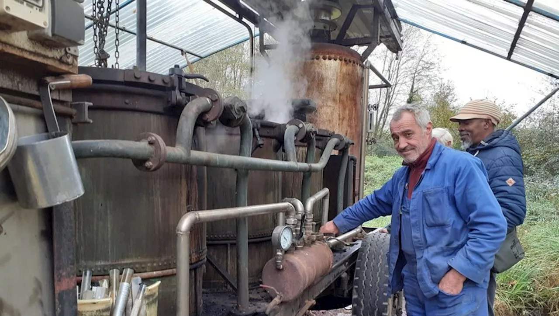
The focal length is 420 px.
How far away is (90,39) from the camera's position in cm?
844

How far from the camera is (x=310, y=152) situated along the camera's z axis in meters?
3.43

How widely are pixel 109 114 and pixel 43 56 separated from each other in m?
0.61

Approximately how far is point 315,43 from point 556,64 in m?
4.92

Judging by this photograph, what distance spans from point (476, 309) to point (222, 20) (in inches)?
314

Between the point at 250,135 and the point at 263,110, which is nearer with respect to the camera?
the point at 250,135

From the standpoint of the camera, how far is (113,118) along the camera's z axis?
78.2 inches

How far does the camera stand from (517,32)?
23.9ft

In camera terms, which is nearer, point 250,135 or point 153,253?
point 153,253

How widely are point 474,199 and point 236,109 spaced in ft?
4.63

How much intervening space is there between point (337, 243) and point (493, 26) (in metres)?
5.60

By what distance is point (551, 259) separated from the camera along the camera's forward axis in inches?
244

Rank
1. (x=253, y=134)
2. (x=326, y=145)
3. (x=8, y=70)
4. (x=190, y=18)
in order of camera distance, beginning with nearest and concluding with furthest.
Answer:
(x=8, y=70) → (x=253, y=134) → (x=326, y=145) → (x=190, y=18)

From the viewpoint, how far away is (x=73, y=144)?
1.49m

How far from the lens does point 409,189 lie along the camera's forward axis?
274cm

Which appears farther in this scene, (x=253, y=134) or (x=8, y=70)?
(x=253, y=134)

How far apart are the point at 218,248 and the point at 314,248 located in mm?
687

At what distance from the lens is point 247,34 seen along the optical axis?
10148 millimetres

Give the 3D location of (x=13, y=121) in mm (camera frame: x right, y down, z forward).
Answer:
(-742, -101, 1179)

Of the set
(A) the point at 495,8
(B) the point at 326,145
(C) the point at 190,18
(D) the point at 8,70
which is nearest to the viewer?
(D) the point at 8,70

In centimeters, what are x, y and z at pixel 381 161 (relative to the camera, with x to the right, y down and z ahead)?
(514, 18, 2133)

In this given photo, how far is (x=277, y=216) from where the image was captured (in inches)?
128

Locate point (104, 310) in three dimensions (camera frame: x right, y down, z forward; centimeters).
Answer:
(-65, 56, 156)
